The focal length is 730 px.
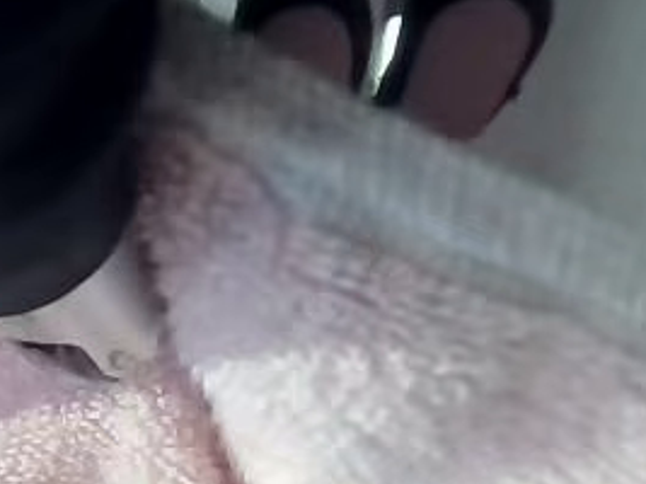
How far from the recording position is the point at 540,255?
119 millimetres

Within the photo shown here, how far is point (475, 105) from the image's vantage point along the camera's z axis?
12.1 centimetres

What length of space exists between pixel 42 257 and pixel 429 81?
0.062 metres

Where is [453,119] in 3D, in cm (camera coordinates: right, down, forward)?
(1.9, -1.9, 12.0)

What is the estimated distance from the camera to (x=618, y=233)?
5.01 inches

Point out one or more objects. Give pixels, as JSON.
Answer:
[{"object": "cloth", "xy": [371, 473]}]

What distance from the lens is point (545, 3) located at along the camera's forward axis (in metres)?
0.115

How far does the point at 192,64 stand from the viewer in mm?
99

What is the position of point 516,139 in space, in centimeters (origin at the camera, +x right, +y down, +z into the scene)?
(4.1, -2.3, 17.7)

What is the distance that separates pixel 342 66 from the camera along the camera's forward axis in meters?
0.110

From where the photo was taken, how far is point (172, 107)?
0.099 m

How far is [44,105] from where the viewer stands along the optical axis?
0.209 ft

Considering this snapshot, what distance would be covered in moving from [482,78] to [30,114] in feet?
0.241
